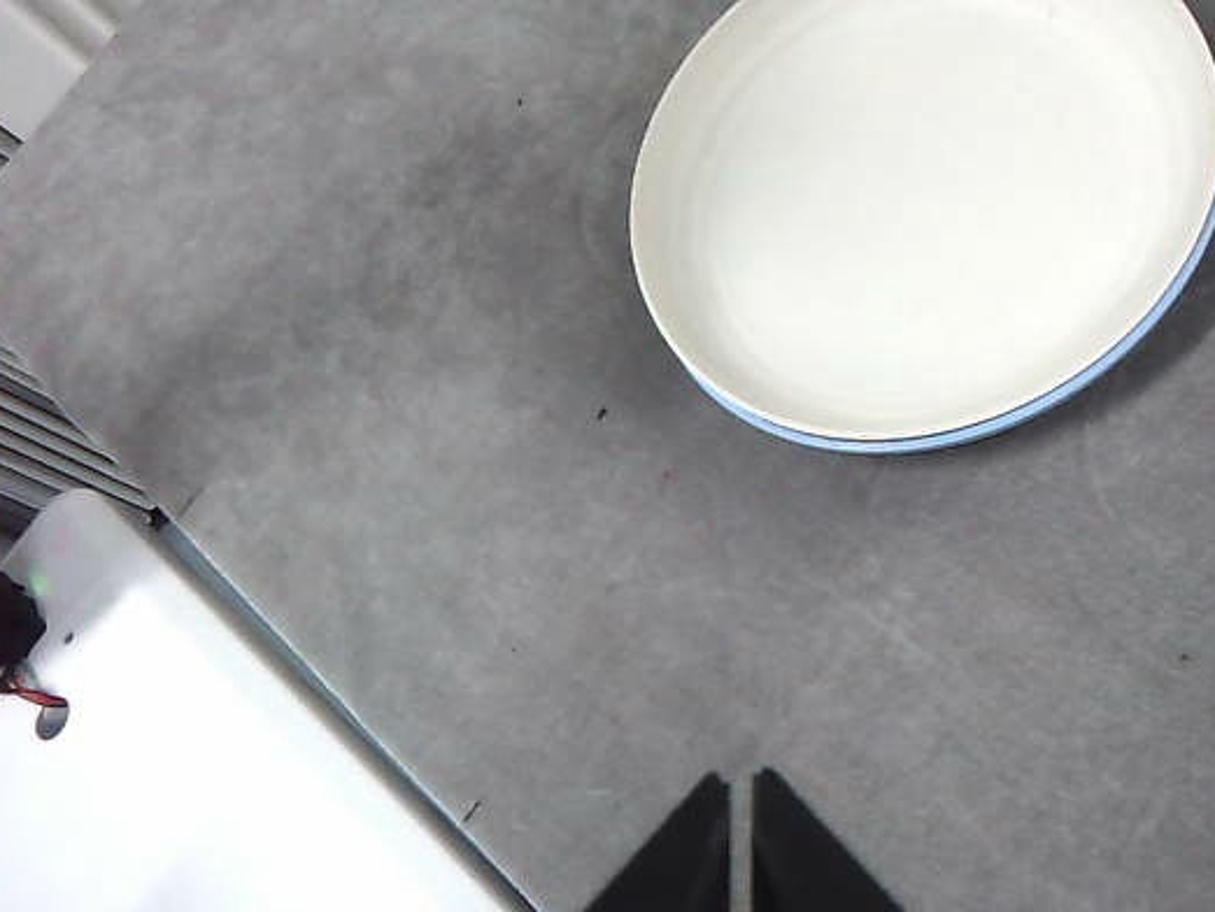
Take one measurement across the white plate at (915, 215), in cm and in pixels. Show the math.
Actual span ≈ 20.2 cm
Edge pixels: (631, 225), (1211, 225)
Span in the image = 1211 - 631 = 580 px
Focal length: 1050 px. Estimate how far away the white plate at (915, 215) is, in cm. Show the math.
Distance = focal length * actual span / span in the image = 1050 * 20.2 / 580 = 36.6 cm
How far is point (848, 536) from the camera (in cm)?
36.0
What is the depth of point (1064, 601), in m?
0.32
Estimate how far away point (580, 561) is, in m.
0.40
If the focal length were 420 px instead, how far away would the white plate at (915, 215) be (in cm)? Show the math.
Distance = focal length * actual span / span in the image = 420 * 20.2 / 580 = 14.6 cm
